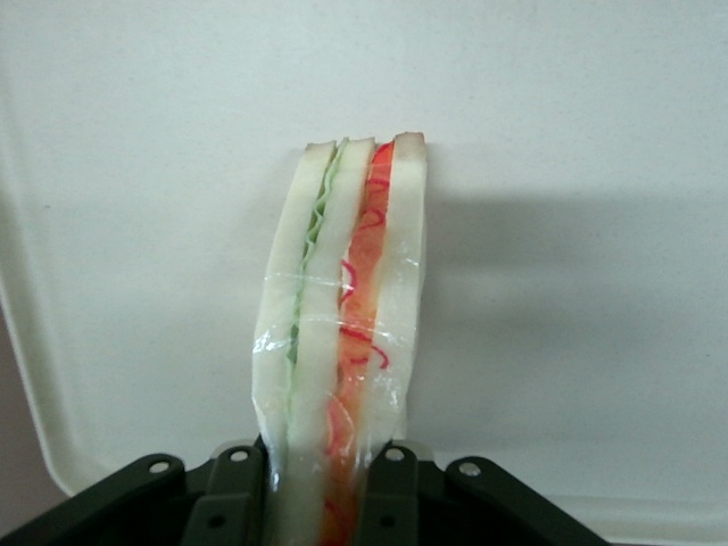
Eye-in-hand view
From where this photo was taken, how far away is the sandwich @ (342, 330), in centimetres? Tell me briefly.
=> 12.6 centimetres.
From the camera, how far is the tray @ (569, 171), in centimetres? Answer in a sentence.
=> It's 18.0 centimetres away.
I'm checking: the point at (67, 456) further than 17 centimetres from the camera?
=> Yes.
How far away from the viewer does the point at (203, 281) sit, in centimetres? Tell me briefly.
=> Roughly 20.8 centimetres.
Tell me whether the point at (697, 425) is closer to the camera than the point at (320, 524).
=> No.
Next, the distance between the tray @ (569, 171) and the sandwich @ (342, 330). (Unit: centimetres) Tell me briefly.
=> Around 12.0 centimetres.
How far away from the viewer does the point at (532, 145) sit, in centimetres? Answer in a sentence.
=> The point at (532, 145) sits about 17.8 centimetres away.
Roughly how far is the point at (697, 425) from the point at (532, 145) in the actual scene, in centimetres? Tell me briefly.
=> 16.0 centimetres or so.
